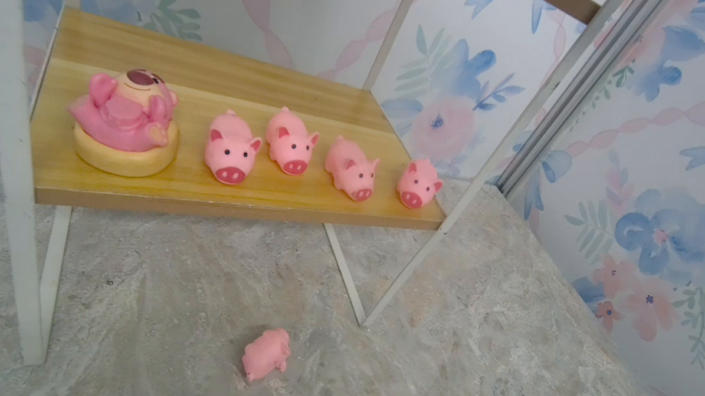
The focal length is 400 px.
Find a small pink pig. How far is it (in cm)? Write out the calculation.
Location: (291, 142)
Endpoints: (267, 125), (310, 160)
Span in the image = sqrt((310 - 267)**2 + (160 - 125)**2) = 55 px
Physical span ~ 3.9 cm
Distance from the camera = focal length * physical span / span in the image = 400 * 3.9 / 55 = 28.4 cm
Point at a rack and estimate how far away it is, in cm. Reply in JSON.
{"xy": [216, 81], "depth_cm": 33.3}
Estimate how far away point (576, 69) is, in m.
0.757
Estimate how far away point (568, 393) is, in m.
0.505
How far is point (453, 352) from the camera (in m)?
0.468
